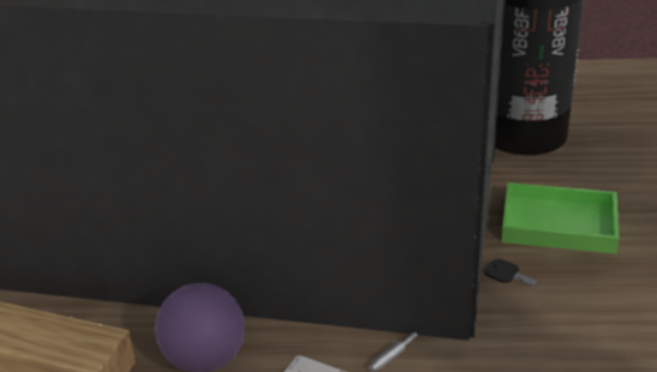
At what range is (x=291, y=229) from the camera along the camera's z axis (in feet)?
2.390

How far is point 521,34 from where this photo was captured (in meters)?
0.903

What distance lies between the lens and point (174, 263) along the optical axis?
77.0cm

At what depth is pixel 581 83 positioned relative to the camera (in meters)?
1.092

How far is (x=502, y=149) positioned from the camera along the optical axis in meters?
0.979

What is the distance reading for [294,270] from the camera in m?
0.750

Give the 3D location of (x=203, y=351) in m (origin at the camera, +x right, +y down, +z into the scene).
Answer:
(-0.090, 0.119, 0.698)

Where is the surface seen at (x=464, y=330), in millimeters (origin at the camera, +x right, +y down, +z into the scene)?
(104, 111, 751)

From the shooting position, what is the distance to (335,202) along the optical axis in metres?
0.707

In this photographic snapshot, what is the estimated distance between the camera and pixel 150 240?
29.98 inches

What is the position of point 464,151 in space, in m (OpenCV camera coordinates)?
(0.092, -0.023, 0.663)

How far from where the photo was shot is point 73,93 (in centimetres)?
69.7
